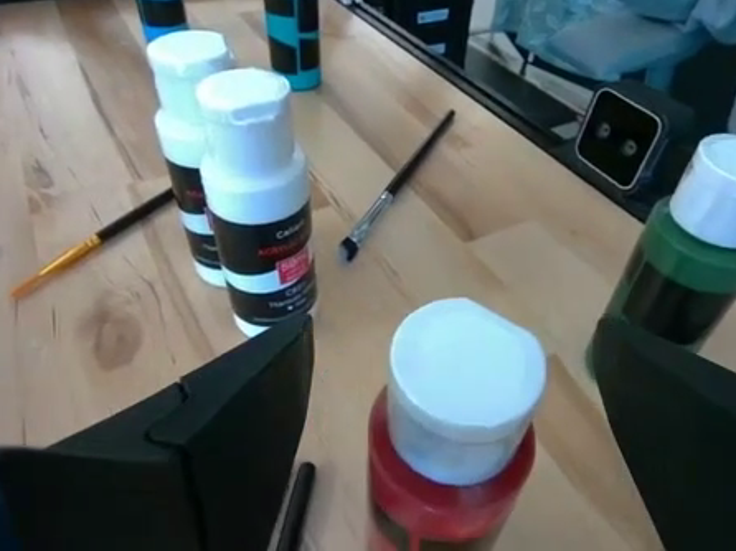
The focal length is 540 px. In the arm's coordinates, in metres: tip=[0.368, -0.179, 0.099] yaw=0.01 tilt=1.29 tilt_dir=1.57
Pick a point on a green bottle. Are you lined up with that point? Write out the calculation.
Green bottle: at (700, 251)
Spot straight below the gripper: (458, 351)
Error right in the picture ≈ 0.072 m
Error up in the picture ≈ 0.046 m
Picture right, in the arm's axes = (cos(yaw), sin(yaw)) = (cos(0.01), sin(0.01)) = (1.000, 0.010)
Picture up, in the arm's axes = (-sin(yaw), cos(yaw)) = (-0.010, 1.000)
Move = error right × picture right + error up × picture up = 0.072 × (1.000, 0.010) + 0.046 × (-0.010, 1.000) = (0.072, 0.047) m
Goal = tip + move = (0.368, -0.179) + (0.072, 0.047) = (0.440, -0.132) m
Distance to move = √(0.072² + 0.047²) = 0.086 m
Lined up (within 0.02 m)? 0.086 ≥ 0.02, so no
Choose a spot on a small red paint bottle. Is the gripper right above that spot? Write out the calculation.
Small red paint bottle: at (451, 433)
Spot straight below the gripper: (458, 351)
Error right in the picture ≈ -0.004 m
Error up in the picture ≈ -0.026 m
Picture right, in the arm's axes = (cos(yaw), sin(yaw)) = (cos(0.01), sin(0.01)) = (1.000, 0.010)
Picture up, in the arm's axes = (-sin(yaw), cos(yaw)) = (-0.010, 1.000)
Move = error right × picture right + error up × picture up = -0.004 × (1.000, 0.010) + (-0.026) × (-0.010, 1.000) = (-0.004, -0.026) m
Goal = tip + move = (0.368, -0.179) + (-0.004, -0.026) = (0.364, -0.205) m
Distance to move = √((-0.004)² + (-0.026)²) = 0.026 m
Lined up (within 0.02 m)? 0.026 ≥ 0.02, so no
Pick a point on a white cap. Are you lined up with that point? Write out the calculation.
White cap: at (733, 193)
Spot straight below the gripper: (458, 351)
Error right in the picture ≈ 0.074 m
Error up in the picture ≈ 0.045 m
Picture right, in the arm's axes = (cos(yaw), sin(yaw)) = (cos(0.01), sin(0.01)) = (1.000, 0.010)
Picture up, in the arm's axes = (-sin(yaw), cos(yaw)) = (-0.010, 1.000)
Move = error right × picture right + error up × picture up = 0.074 × (1.000, 0.010) + 0.045 × (-0.010, 1.000) = (0.074, 0.046) m
Goal = tip + move = (0.368, -0.179) + (0.074, 0.046) = (0.442, -0.133) m
Distance to move = √(0.074² + 0.046²) = 0.087 m
Lined up (within 0.02 m)? 0.087 ≥ 0.02, so no
